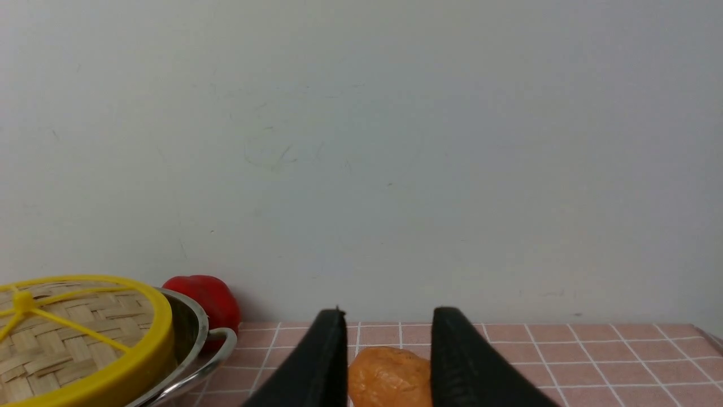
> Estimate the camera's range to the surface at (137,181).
23.0 in
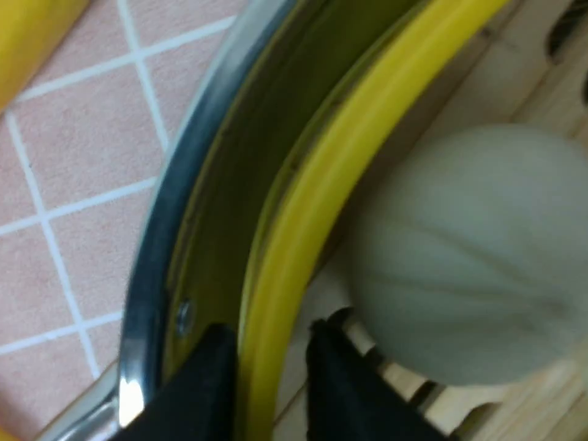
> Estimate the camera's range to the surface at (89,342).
6.8 in
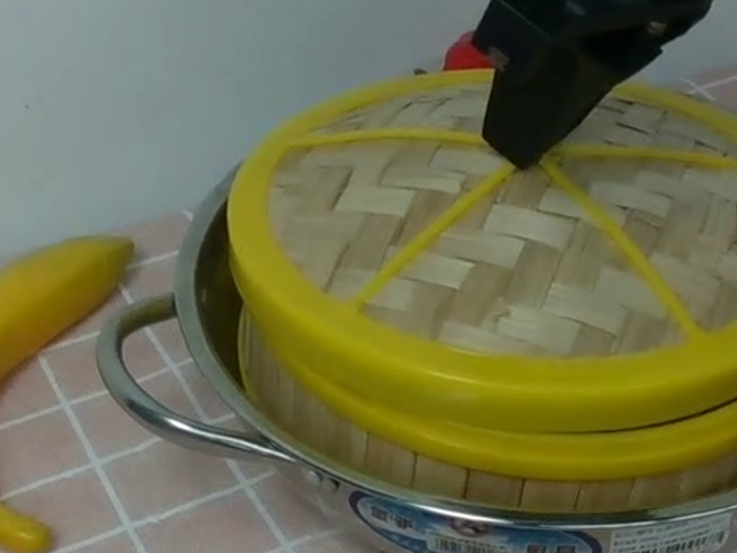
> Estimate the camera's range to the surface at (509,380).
16.6 in
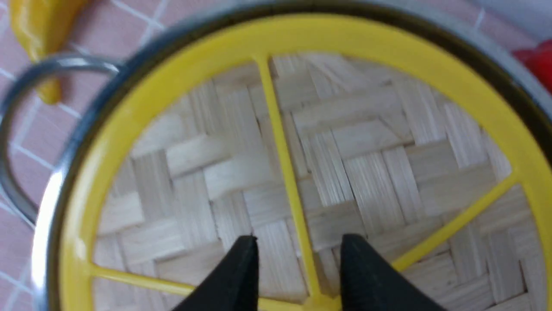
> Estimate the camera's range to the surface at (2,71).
11.9 in
